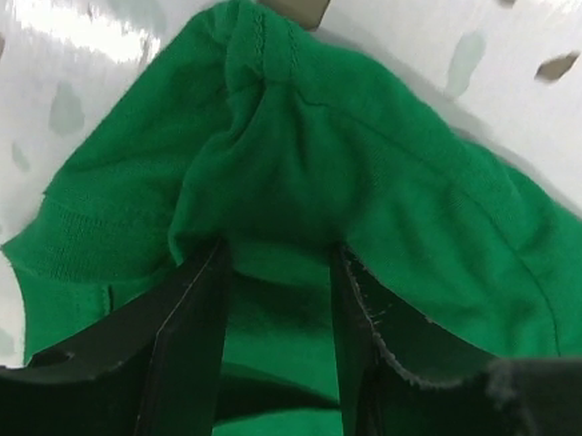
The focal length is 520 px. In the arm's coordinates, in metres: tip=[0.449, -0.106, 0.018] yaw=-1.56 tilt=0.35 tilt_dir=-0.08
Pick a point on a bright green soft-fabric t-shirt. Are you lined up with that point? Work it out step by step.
Bright green soft-fabric t-shirt: at (262, 136)
Spot straight below the gripper: (278, 246)
Gap right in the image: about -0.004 m
Gap up in the image: about 0.035 m
Image right, in the arm's axes = (cos(yaw), sin(yaw)) = (cos(-1.56), sin(-1.56)) = (0.011, -1.000)
Image up, in the arm's axes = (-sin(yaw), cos(yaw)) = (1.000, 0.011)
Move = gap right * image right + gap up * image up = -0.004 * (0.011, -1.000) + 0.035 * (1.000, 0.011) = (0.035, 0.004) m
Goal = tip + move = (0.449, -0.106) + (0.035, 0.004) = (0.484, -0.102) m
Distance to move = sqrt(0.035^2 + 0.004^2) = 0.035 m
Lined up (within 0.02 m)? 0.035 >= 0.02, so no
